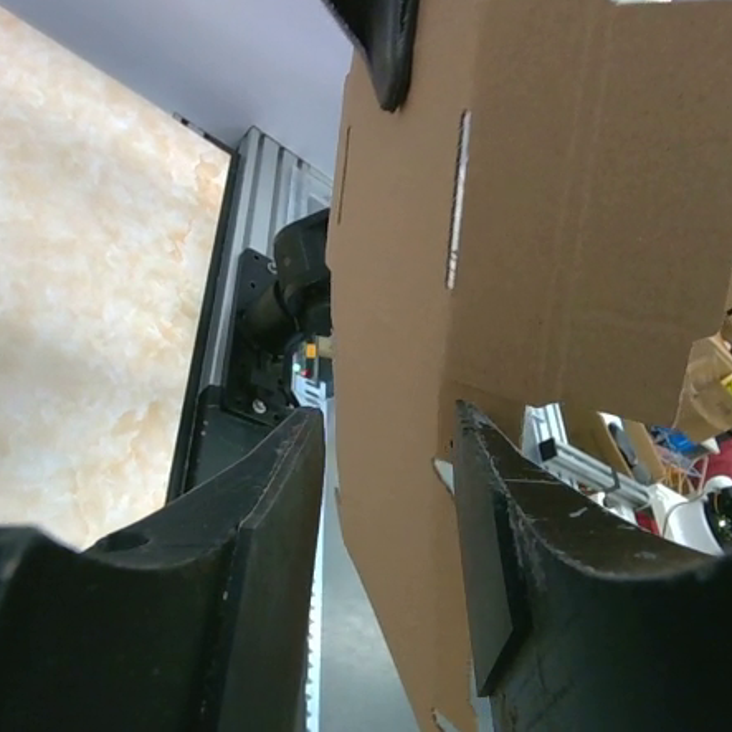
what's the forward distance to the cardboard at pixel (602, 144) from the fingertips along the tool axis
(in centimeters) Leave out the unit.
2.3

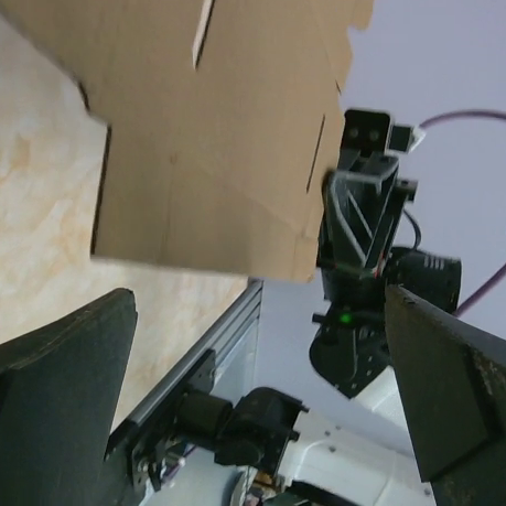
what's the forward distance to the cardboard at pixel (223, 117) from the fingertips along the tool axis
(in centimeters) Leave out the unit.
2.1

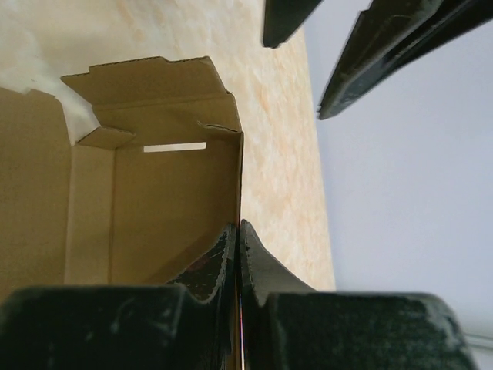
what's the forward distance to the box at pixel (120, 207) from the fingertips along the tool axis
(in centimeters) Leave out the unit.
2.7

